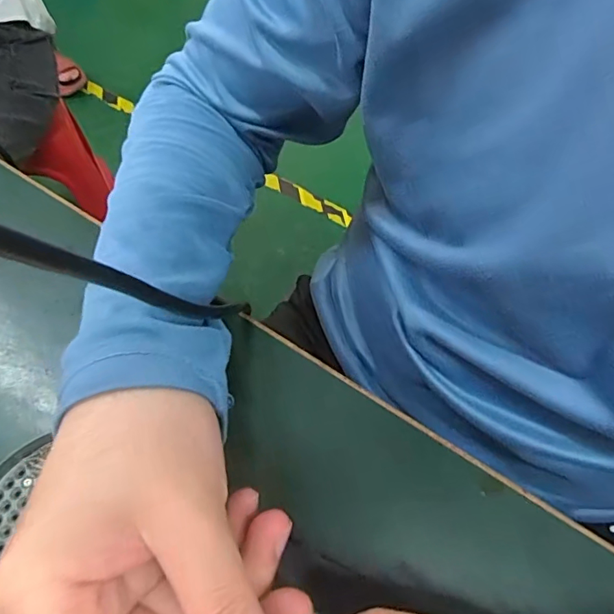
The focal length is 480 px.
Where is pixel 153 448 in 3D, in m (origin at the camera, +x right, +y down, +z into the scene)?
(-0.050, 0.045, 0.153)

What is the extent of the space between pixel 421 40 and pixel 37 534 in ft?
0.742

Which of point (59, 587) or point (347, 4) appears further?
point (347, 4)

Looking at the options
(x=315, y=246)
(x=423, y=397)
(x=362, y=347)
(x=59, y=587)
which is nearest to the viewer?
(x=59, y=587)

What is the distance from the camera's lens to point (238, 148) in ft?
1.013

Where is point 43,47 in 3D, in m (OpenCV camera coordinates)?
(-0.428, -0.422, 0.732)

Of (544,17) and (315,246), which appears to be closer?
(544,17)

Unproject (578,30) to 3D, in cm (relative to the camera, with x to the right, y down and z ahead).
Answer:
(9.0, -9.3, 16.8)

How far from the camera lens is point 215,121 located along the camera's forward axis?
0.971ft

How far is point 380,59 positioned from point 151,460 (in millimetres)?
196

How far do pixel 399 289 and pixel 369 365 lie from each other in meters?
0.089

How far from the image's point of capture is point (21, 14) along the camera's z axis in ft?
2.246

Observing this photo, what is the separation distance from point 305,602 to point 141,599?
0.181 ft

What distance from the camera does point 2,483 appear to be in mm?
232

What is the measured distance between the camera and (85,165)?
0.940 meters

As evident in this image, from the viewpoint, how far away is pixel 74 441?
151mm

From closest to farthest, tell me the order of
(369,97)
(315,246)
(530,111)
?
(530,111) → (369,97) → (315,246)

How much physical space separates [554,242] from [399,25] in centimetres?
11.3

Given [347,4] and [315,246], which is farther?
[315,246]

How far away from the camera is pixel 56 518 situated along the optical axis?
0.445 feet

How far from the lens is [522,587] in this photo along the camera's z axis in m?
0.248

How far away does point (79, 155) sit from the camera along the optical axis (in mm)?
937

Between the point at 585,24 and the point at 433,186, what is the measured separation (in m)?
0.098
